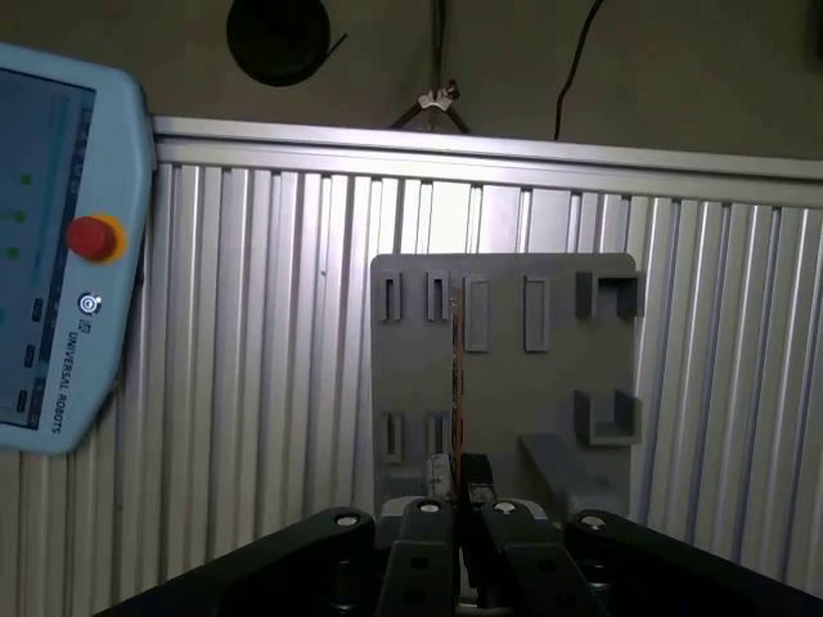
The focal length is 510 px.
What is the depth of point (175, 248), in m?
0.41
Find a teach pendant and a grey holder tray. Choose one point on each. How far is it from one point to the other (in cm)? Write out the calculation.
Teach pendant: at (52, 244), depth ≈ 37.3 cm
Grey holder tray: at (516, 384), depth ≈ 40.0 cm
Offset across the image ≈ 36.5 cm
Depth offset = 40.0 - 37.3 = 2.7 cm
Straight-line distance = √(offset across the image² + depth offset²) = √(36.5² + 2.7²) = 36.6 cm
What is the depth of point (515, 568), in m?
0.09
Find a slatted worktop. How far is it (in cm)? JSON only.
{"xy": [259, 384], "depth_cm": 40.9}
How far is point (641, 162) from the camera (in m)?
0.39
